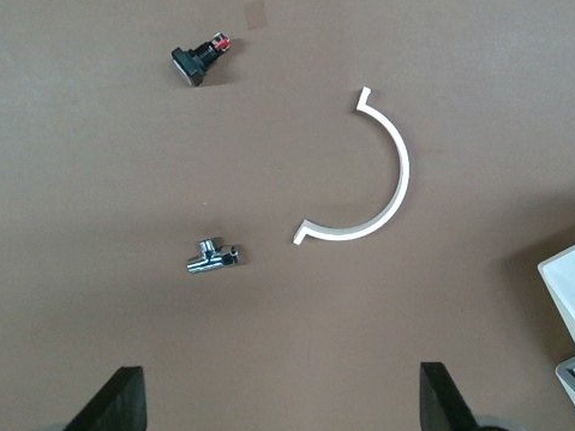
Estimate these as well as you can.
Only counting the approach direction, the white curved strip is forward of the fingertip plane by 380 millimetres.
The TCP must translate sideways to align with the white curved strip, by 3 millimetres to the right.
